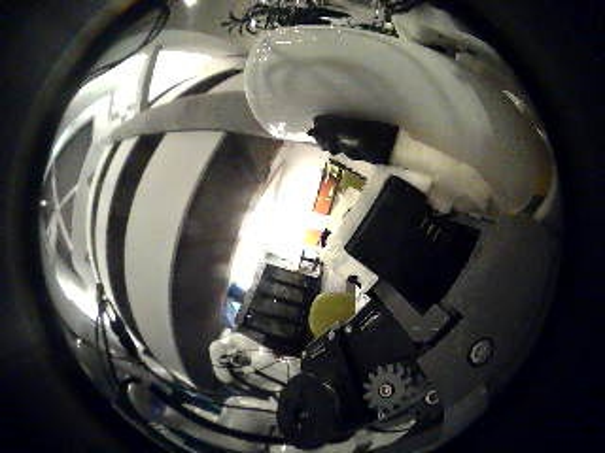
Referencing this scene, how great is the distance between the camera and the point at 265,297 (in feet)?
11.357

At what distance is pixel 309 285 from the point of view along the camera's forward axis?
3.831 metres

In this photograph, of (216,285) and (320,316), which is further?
(216,285)

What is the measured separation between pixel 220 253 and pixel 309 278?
253.3 cm

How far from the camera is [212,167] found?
1.593 metres

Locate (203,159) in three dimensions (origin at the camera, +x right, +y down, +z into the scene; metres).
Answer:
(-1.223, -0.794, 1.485)

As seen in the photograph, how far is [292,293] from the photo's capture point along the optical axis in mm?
3628

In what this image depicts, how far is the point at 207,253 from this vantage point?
2041 mm

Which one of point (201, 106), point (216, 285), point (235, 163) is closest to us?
point (201, 106)

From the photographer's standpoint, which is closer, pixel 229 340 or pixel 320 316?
pixel 229 340

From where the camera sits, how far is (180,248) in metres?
1.438

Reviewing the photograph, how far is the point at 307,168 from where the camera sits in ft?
19.383

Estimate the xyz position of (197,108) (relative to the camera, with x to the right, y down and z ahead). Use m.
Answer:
(-1.416, -1.565, 1.325)

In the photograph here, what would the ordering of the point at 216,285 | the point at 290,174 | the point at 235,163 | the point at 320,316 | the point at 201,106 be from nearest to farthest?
the point at 320,316 < the point at 201,106 < the point at 235,163 < the point at 216,285 < the point at 290,174

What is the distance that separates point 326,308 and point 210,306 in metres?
2.735

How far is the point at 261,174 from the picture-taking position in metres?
3.102

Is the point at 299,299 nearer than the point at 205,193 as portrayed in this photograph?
No

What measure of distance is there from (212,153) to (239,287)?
370.0cm

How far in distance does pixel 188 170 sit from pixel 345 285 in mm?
3061

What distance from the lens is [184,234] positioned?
1463 millimetres

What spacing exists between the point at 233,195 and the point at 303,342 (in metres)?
3.591

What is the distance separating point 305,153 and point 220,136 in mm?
4944

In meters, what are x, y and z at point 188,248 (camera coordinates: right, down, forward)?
(-1.497, 0.331, 1.582)
